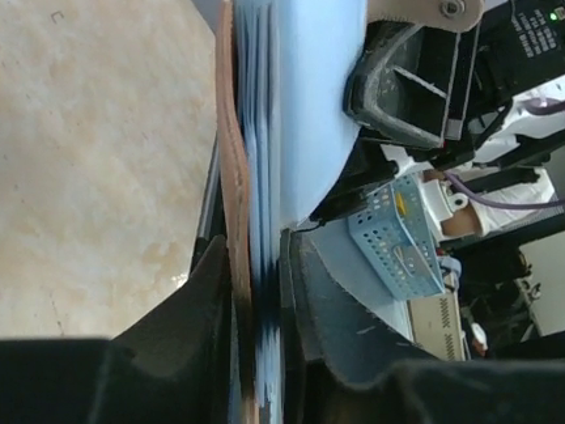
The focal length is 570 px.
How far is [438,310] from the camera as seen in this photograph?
3.195m

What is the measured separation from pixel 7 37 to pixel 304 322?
1.111 ft

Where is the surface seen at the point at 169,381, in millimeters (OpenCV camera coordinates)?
(-9, 13, 44)

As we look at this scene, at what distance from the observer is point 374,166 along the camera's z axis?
47.7 cm

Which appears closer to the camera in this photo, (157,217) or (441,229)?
(157,217)

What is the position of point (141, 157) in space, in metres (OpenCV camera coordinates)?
(-0.112, -0.043, 0.444)

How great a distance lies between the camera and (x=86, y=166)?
1.241 feet

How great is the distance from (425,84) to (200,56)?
425 mm

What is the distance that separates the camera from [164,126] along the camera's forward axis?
0.495 m

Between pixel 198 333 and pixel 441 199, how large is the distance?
5.030ft

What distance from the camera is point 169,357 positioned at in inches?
2.92

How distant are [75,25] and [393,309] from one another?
71.3cm

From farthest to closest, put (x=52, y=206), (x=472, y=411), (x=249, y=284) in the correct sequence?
1. (x=52, y=206)
2. (x=249, y=284)
3. (x=472, y=411)

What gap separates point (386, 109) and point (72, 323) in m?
0.212

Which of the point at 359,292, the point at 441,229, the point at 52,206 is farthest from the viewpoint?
the point at 441,229

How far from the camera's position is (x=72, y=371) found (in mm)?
34

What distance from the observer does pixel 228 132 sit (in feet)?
0.395

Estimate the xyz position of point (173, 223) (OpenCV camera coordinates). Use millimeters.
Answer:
(-88, 8, 454)

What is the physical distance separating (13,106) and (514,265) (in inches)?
241.41

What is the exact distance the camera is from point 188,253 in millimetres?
458

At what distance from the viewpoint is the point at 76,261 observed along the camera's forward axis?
1.112 feet

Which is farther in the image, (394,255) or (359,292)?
(394,255)

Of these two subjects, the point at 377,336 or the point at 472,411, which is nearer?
the point at 472,411
